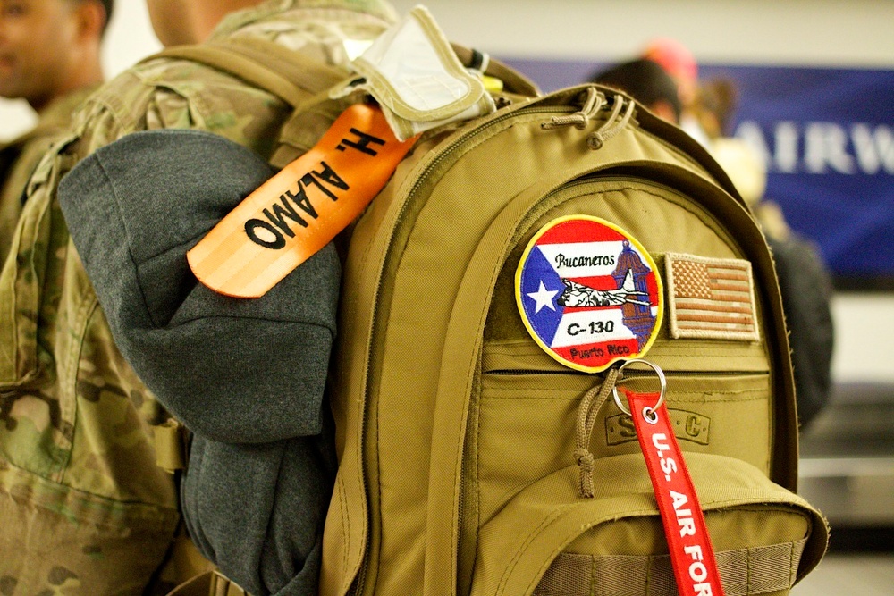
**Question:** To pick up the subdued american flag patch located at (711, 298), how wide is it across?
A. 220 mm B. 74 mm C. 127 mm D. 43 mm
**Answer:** B

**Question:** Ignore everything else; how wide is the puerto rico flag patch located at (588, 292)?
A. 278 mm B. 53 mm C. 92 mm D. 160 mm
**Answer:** C

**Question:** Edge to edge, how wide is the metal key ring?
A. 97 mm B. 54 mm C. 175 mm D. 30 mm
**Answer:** D

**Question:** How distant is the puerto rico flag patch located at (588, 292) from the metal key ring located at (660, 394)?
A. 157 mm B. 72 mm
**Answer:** B

